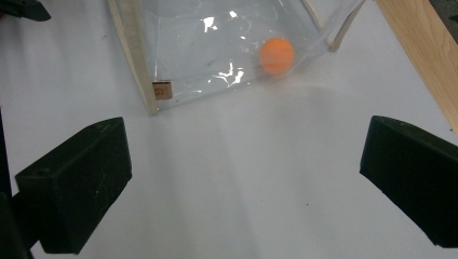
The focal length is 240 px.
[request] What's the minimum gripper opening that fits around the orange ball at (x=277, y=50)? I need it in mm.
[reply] Approx. 40 millimetres
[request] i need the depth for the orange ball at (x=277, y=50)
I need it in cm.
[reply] Approx. 26.4 centimetres
